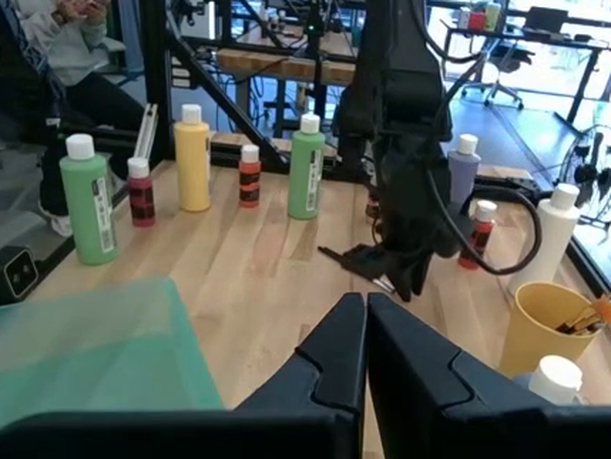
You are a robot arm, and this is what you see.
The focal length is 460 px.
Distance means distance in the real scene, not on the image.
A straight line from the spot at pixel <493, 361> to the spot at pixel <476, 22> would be 3.724 m long.
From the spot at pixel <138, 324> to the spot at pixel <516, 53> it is 4.264 m.
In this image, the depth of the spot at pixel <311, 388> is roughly 0.062 m.
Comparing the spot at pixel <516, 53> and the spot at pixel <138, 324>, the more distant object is the spot at pixel <516, 53>.
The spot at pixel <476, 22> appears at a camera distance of 3.581 m.
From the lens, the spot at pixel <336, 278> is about 0.623 m away.
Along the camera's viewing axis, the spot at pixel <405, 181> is 0.449 m out.
